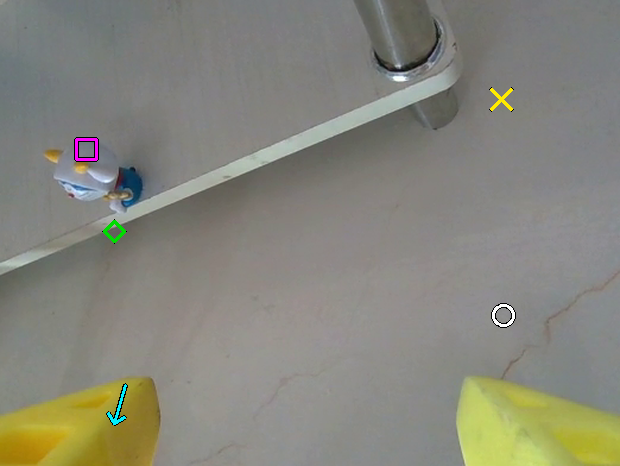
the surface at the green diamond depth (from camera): 0.34 m
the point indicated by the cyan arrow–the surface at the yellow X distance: 0.23 m
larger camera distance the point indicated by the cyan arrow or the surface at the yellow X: The surface at the yellow X
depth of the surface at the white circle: 0.22 m
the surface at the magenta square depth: 0.22 m
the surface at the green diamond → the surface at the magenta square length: 0.14 m
